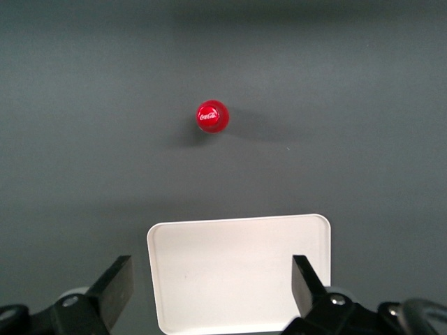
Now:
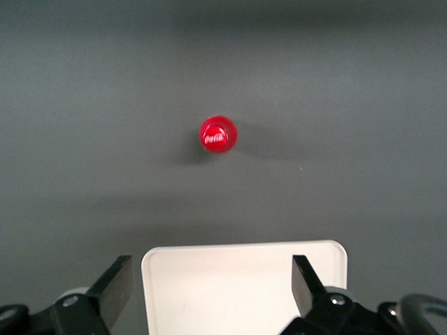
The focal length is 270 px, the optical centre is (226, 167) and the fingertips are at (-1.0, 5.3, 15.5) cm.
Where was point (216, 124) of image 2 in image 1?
[210, 105]
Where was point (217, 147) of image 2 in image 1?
[210, 124]
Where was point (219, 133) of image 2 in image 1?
[212, 112]
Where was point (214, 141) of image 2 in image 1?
[207, 118]
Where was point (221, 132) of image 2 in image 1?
[213, 111]
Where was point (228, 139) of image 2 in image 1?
[220, 118]
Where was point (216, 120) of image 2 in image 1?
[210, 103]
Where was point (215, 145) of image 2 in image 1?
[208, 122]
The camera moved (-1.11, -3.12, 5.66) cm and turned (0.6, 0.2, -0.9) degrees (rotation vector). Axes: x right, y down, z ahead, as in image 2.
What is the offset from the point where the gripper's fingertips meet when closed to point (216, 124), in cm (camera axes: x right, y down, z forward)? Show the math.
Same point in image 1: (210, 105)
Lens distortion: small
Without the rotation = (210, 105) rotated by (-0.6, -0.2, 0.9) degrees = (210, 108)
Shift in y = 108 - 124 = -16 px
Pixels from centre = 108 - 167 = -59 px
Depth = (focal length × move down - pixels from centre × move ahead) / shift = (270 × (-3.12) - (-59) × 5.66) / (-16) = (-842.4 - (-333.94)) / (-16) = -508.46 / (-16) = 31.8 cm
Right of the camera = (x - centre x) × depth / focal length = (216 - 226) × 31.8 / 270 = -1.2 cm
Down from the camera = (y - centre y) × depth / focal length = (124 - 167) × 31.8 / 270 = -5.1 cm
From the fingertips = (right, down, depth) - fingertips = (-1.2, -5.1, 31.8) - (-1.0, 5.3, 15.5) = (-0.2, -10.4, 16.3) cm
Between the fingers? no
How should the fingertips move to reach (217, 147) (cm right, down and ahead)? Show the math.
Same point in image 1: (210, 124)
Lens distortion: small
Without the rotation = (210, 124) rotated by (-0.6, -0.2, 0.9) degrees = (210, 127)
Shift in y = 127 - 147 = -20 px
Pixels from centre = 127 - 167 = -40 px
Depth = (focal length × move down - pixels from centre × move ahead) / shift = (270 × (-3.12) - (-40) × 5.66) / (-20) = (-842.4 - (-226.4)) / (-20) = -616 / (-20) = 30.8 cm
Right of the camera = (x - centre x) × depth / focal length = (217 - 226) × 30.8 / 270 = -1.0 cm
Down from the camera = (y - centre y) × depth / focal length = (147 - 167) × 30.8 / 270 = -2.3 cm
From the fingertips = (right, down, depth) - fingertips = (-1.0, -2.3, 30.8) - (-1.0, 5.3, 15.5) = (0.0, -7.6, 15.3) cm
Between the fingers? no
